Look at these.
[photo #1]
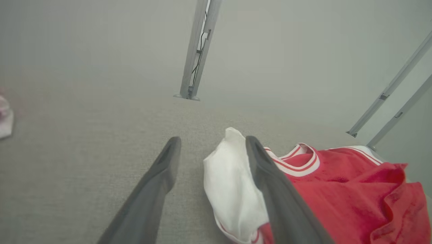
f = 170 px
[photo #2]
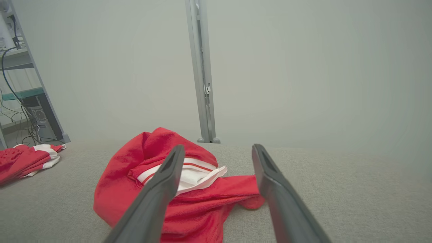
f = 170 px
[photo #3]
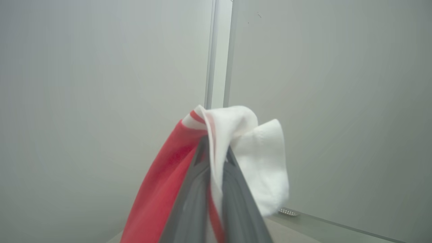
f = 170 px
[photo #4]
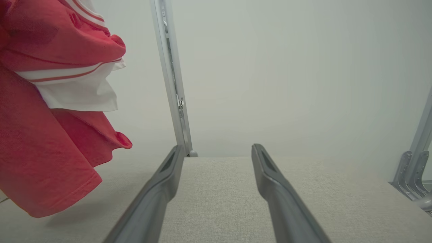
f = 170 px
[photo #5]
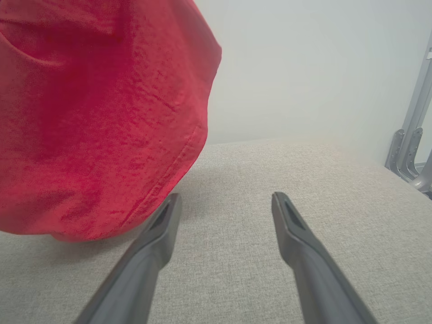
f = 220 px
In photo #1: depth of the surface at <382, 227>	0.170 m
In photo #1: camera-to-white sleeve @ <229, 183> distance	0.168 m
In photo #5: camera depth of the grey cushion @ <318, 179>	0.315 m
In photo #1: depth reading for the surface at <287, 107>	0.820 m
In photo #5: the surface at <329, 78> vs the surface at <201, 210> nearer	The surface at <201, 210>
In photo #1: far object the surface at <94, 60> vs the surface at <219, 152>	The surface at <94, 60>
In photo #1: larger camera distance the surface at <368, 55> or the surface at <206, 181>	The surface at <368, 55>
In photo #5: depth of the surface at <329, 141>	0.455 m
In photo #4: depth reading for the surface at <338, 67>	0.590 m
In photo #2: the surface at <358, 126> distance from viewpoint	0.616 m
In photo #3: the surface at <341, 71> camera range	0.561 m
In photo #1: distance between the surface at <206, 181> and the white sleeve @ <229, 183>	0.024 m
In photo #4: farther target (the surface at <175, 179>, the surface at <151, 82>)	The surface at <151, 82>
